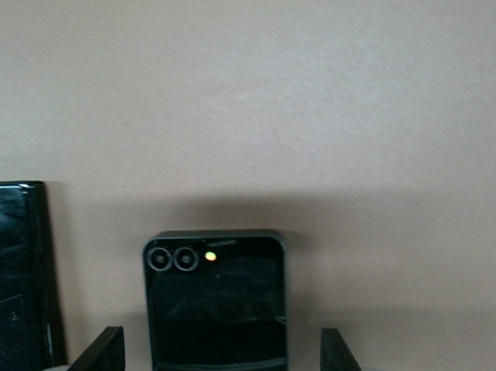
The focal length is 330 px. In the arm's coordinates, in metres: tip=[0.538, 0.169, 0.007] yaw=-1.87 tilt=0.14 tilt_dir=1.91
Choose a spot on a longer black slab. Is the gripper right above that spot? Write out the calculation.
Longer black slab: pixel (5, 283)
Going straight down, the gripper lands at: (223, 335)
Error right in the image ≈ -0.120 m
Error up in the image ≈ 0.022 m
Image right, in the arm's axes = (cos(yaw), sin(yaw)) = (cos(-1.87), sin(-1.87)) = (-0.295, -0.956)
Image up, in the arm's axes = (-sin(yaw), cos(yaw)) = (0.956, -0.295)
Move = error right * image right + error up * image up = -0.120 * (-0.295, -0.956) + 0.022 * (0.956, -0.295) = (0.056, 0.108) m
Goal = tip + move = (0.538, 0.169) + (0.056, 0.108) = (0.594, 0.277) m
Distance to move = sqrt(0.056^2 + 0.108^2) = 0.122 m
Lined up (within 0.02 m)? 0.122 >= 0.02, so no
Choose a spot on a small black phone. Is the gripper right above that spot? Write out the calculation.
Small black phone: pixel (216, 309)
Going straight down, the gripper lands at: (223, 335)
Error right in the image ≈ -0.003 m
Error up in the image ≈ 0.015 m
Image right, in the arm's axes = (cos(yaw), sin(yaw)) = (cos(-1.87), sin(-1.87)) = (-0.295, -0.956)
Image up, in the arm's axes = (-sin(yaw), cos(yaw)) = (0.956, -0.295)
Move = error right * image right + error up * image up = -0.003 * (-0.295, -0.956) + 0.015 * (0.956, -0.295) = (0.015, -0.002) m
Goal = tip + move = (0.538, 0.169) + (0.015, -0.002) = (0.553, 0.167) m
Distance to move = sqrt(0.015^2 + (-0.002)^2) = 0.015 m
Lined up (within 0.02 m)? 0.015 < 0.02, so yes
